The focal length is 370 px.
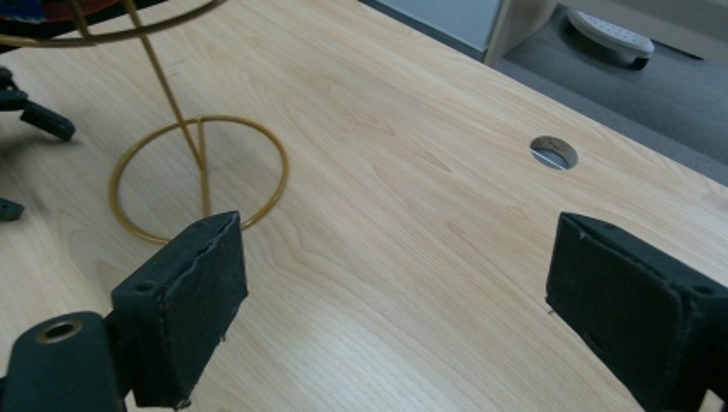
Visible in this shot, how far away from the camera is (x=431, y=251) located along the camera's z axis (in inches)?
12.26

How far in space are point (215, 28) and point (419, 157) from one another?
34.5cm

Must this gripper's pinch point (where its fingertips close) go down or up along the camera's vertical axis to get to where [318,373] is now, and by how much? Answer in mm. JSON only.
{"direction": "down", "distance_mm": 106}

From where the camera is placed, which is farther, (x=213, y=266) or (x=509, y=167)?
(x=509, y=167)

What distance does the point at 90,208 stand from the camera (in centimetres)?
31.9

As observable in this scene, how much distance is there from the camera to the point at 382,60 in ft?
1.56

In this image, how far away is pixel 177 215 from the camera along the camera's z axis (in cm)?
31.9

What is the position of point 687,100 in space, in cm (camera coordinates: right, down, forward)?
(130.0, -42.2, 148.5)

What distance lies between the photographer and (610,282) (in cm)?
7.4

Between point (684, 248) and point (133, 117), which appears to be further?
point (133, 117)

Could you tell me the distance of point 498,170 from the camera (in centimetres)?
37.2

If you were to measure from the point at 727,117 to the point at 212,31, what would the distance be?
1852 mm

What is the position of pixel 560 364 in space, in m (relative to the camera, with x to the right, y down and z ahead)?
(0.139, 0.112, 0.261)

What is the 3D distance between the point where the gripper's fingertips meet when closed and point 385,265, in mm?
194

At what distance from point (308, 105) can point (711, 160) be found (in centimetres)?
153.0

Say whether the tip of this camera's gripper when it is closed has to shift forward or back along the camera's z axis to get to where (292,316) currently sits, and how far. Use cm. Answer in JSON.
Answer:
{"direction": "forward", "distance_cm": 15.9}

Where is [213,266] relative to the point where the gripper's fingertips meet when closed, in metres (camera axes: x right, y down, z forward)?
(-0.040, 0.006, -0.034)

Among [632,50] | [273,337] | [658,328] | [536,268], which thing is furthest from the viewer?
[632,50]

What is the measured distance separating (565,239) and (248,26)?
53.5 centimetres

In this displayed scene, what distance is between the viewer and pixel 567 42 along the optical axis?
1709mm

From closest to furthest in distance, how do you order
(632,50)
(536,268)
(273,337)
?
(273,337)
(536,268)
(632,50)

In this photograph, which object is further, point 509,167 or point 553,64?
point 553,64

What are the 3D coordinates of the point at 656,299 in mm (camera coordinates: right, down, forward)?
(51, 16, 64)

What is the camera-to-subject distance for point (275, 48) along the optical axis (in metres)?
0.48

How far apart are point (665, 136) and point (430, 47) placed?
1311 mm

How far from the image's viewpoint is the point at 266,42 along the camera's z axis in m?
0.49

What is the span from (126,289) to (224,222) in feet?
0.09
